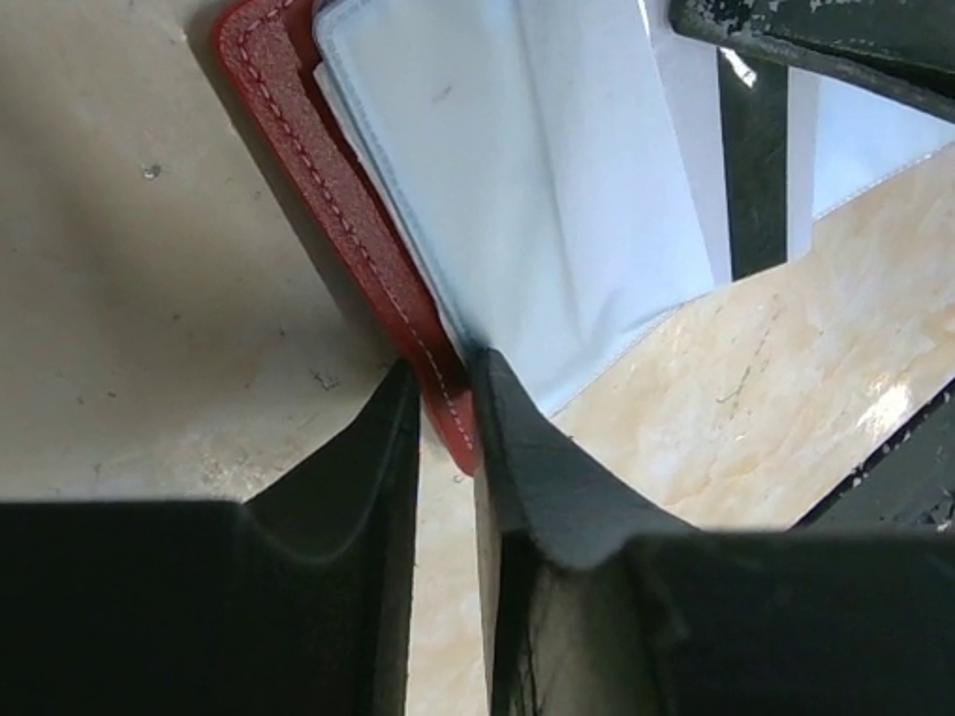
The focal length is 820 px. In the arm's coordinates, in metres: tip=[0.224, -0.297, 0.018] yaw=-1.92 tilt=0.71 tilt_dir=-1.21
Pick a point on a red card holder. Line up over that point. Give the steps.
Red card holder: pixel (262, 38)
Going straight down, the gripper lands at: (449, 370)
Gap right in the image ≈ -0.030 m
Gap up in the image ≈ 0.062 m
Image right, in the arm's axes = (cos(yaw), sin(yaw)) = (cos(-1.92), sin(-1.92)) = (-0.342, -0.940)
Image up, in the arm's axes = (-sin(yaw), cos(yaw)) = (0.940, -0.342)
Move = gap right · image right + gap up · image up = -0.030 · (-0.342, -0.940) + 0.062 · (0.940, -0.342) = (0.069, 0.007) m
New position = tip + move = (0.224, -0.297) + (0.069, 0.007) = (0.293, -0.290) m
Length of the move = √(0.069² + 0.007²) = 0.069 m
Lined up before the move (within 0.02 m)? 0.069 ≥ 0.02, so no
